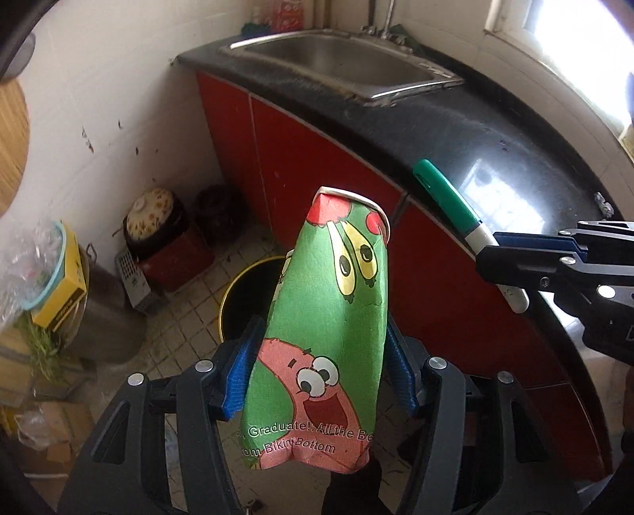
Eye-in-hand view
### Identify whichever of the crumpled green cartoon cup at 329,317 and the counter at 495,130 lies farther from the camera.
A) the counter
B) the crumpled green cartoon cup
A

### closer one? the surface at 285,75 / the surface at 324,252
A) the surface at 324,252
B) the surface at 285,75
A

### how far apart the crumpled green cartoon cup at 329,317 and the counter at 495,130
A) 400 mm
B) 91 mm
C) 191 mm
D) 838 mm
A

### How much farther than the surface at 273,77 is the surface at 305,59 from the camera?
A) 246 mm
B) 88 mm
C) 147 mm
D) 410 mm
A

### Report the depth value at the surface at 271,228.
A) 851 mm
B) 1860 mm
A

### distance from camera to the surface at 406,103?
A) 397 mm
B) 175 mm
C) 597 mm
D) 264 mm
D

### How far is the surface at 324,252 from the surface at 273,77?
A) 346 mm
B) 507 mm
A

